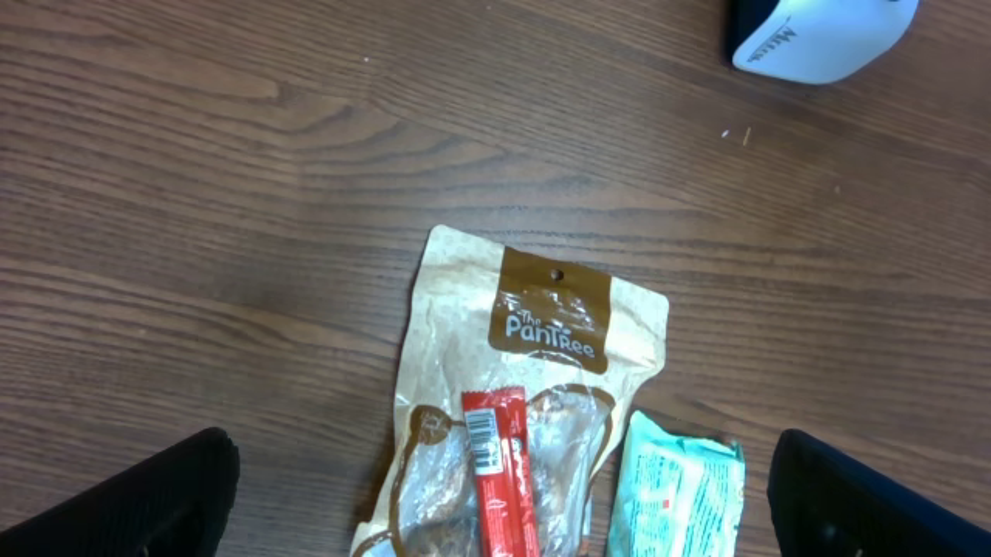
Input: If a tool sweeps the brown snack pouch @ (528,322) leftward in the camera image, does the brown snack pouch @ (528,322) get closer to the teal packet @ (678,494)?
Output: No
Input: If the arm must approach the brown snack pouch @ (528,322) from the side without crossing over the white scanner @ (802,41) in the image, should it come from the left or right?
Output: Left
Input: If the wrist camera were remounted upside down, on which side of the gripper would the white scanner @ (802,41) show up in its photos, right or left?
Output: Left
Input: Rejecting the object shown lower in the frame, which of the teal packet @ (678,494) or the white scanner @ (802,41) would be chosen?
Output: The white scanner
